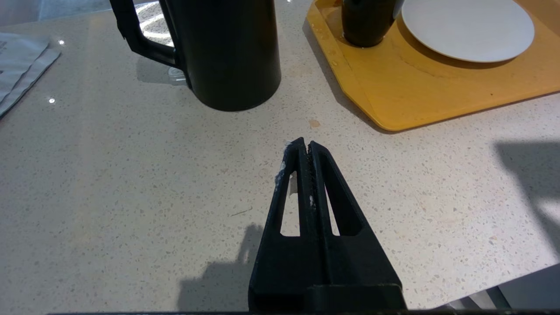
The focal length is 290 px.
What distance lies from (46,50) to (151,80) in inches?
7.66

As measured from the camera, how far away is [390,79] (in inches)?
16.63

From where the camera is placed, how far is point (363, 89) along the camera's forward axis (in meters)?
0.41

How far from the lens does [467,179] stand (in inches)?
13.53

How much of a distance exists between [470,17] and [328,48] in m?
0.27

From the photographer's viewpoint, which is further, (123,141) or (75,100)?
(75,100)

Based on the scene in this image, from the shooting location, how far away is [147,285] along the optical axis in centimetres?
28.7

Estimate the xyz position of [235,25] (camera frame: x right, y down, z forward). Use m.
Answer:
(-0.045, -0.140, 0.293)

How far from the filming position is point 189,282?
0.29 metres

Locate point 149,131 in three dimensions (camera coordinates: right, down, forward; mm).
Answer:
(-174, -39, 380)

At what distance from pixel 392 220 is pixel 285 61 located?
282 mm

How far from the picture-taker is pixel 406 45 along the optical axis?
1.503 ft

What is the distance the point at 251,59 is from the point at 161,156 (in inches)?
6.48

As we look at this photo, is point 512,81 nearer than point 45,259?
No

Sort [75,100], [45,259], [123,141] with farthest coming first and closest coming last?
[75,100]
[123,141]
[45,259]

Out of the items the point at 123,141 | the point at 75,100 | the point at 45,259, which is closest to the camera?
the point at 45,259

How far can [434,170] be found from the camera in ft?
1.15

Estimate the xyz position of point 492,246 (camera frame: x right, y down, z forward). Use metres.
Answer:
(0.229, 0.092, 0.304)

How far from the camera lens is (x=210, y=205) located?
0.33 metres

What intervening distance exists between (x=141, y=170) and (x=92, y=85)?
6.99 inches

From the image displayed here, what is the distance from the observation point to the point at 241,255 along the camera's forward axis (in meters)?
0.30

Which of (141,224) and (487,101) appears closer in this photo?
(141,224)

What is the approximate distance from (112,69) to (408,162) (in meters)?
0.45
